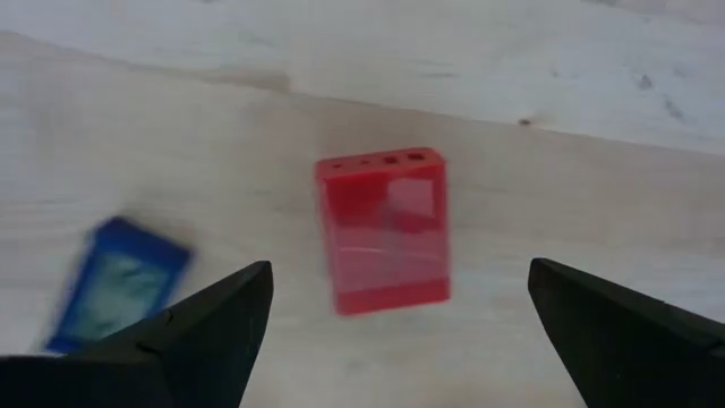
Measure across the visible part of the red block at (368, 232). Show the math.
Real span ≈ 4.3 cm
Edge pixels: (324, 238), (446, 223)
Span in pixels = √((446 − 324)² + (238 − 223)²) = 123 px
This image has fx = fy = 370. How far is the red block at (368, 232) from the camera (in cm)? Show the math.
Depth = focal length × real span / span in pixels = 370 × 4.3 / 123 = 12.9 cm
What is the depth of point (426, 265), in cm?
13.3
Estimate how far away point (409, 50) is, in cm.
13.1
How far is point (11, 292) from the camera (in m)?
0.15
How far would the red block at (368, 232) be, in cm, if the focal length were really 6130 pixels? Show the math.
Depth = focal length × real span / span in pixels = 6130 × 4.3 / 123 = 214.3 cm
